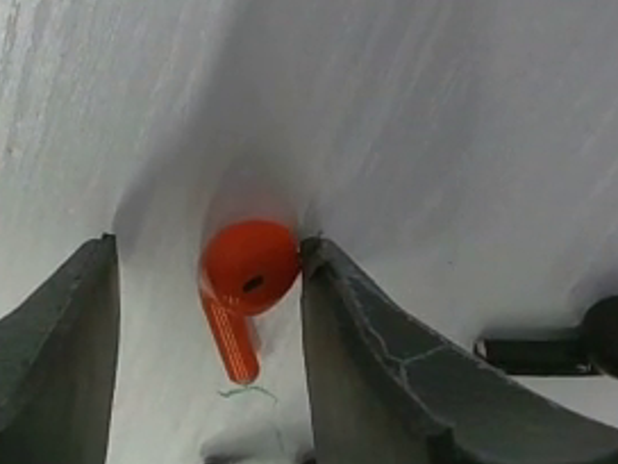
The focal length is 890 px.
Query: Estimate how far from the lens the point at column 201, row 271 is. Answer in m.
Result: 0.152
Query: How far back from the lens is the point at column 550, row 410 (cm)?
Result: 8.3
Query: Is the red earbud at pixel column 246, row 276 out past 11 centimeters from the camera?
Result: yes
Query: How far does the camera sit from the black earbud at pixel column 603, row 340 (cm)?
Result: 15.2
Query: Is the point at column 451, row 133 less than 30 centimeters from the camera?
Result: yes
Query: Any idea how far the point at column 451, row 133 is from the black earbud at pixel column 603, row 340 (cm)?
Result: 4.3
